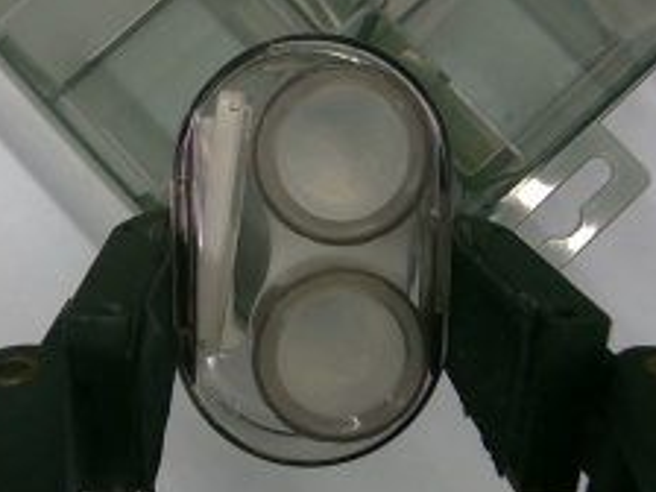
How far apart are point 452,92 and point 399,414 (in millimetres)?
78

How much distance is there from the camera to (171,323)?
0.082 metres

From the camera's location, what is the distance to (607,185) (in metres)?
0.142

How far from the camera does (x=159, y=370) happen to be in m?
0.076

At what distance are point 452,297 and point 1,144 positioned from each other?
133mm

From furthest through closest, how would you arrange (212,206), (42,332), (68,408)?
(42,332), (212,206), (68,408)

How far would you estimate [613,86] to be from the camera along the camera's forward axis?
0.143 m

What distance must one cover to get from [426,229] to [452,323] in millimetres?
14

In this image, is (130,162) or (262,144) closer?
(262,144)

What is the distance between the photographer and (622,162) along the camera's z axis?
14.3 centimetres

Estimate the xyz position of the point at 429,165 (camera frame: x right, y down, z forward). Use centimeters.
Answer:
(1.2, -1.0, 7.8)

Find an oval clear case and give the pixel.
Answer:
(308,247)

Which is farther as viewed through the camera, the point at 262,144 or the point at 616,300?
the point at 616,300

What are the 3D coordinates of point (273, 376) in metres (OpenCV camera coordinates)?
(-0.007, 0.016, 0.080)

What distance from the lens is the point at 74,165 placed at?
16.3 centimetres

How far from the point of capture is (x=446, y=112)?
14.1 centimetres

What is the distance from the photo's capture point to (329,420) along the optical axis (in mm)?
81
